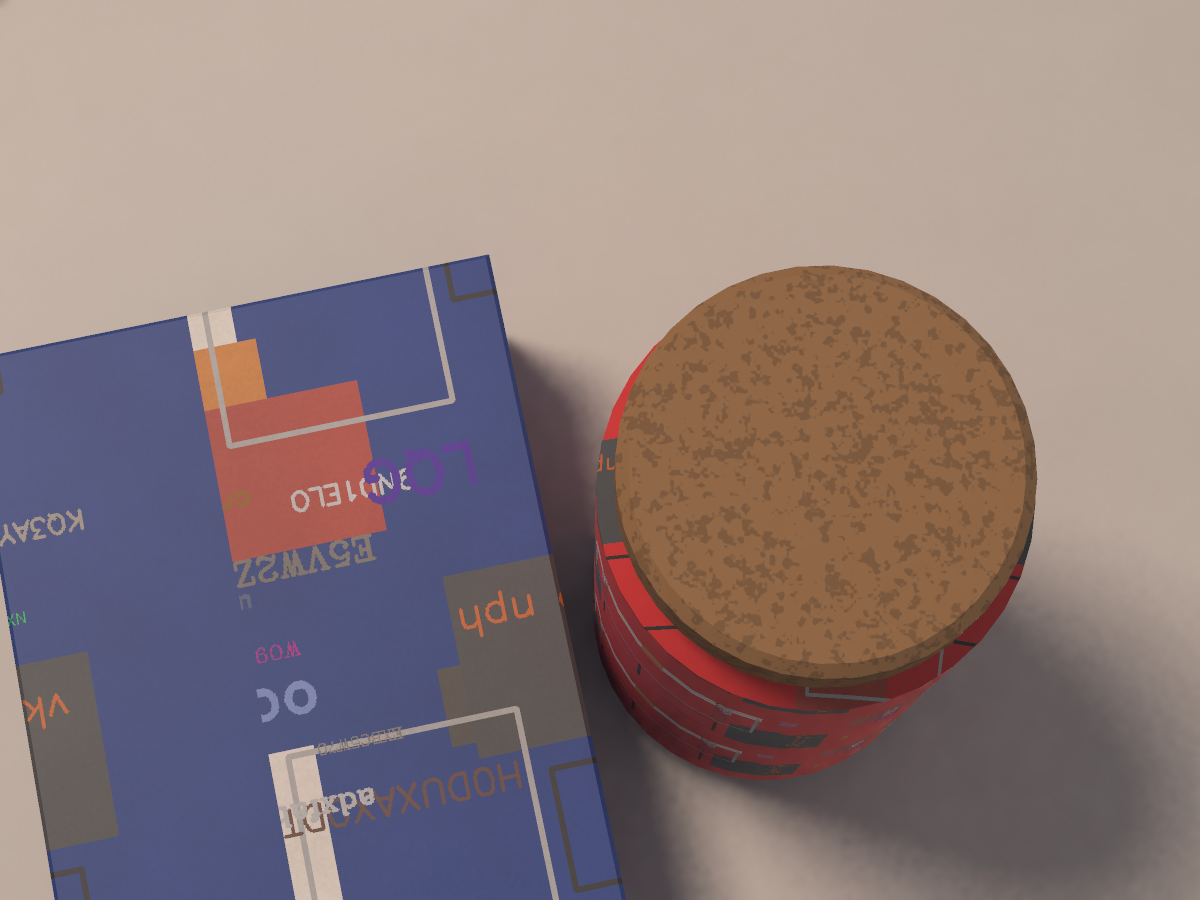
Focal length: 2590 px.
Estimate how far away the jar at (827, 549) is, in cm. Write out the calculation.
Real span ≈ 6.8 cm
Edges: (647, 354), (943, 674)
Span in pixels = sqrt((943 - 647)^2 + (674 - 354)^2) = 436 px
Depth = focal length * real span / span in pixels = 2590 * 6.8 / 436 = 40.4 cm
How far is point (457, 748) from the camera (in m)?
0.47
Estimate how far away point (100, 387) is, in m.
0.49
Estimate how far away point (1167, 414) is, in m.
0.55
